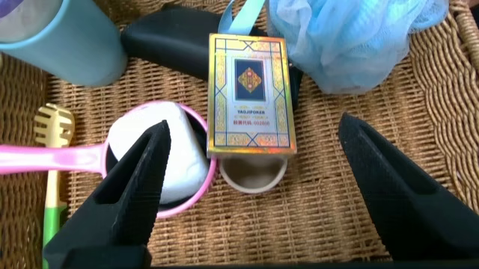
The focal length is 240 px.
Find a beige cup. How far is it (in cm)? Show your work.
Pixel: (254, 175)
Edge pixels: (221, 174), (283, 175)
Apparent span = sqrt((283 - 221)**2 + (175 - 174)**2) = 62 px
Real span ~ 4.9 cm
Depth = focal length * real span / apparent span = 240 * 4.9 / 62 = 19.0 cm
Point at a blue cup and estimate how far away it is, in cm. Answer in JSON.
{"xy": [60, 37], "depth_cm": 17.6}
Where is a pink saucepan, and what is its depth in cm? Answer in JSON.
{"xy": [60, 158], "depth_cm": 18.2}
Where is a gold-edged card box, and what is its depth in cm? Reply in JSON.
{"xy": [251, 94], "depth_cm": 17.1}
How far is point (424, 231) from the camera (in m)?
0.067
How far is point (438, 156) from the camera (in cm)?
22.2
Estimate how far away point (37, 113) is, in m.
0.244
